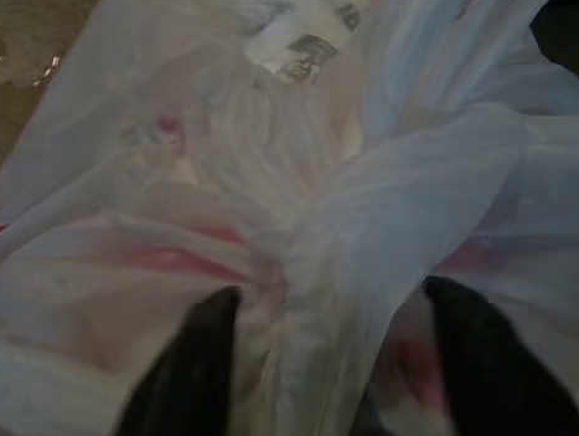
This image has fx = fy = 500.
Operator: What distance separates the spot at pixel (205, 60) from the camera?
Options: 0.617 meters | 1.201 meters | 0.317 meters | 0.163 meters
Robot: 0.163 meters
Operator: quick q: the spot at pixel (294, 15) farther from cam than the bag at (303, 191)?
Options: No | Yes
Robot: Yes
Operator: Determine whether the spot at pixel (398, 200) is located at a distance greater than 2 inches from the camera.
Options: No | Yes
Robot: Yes
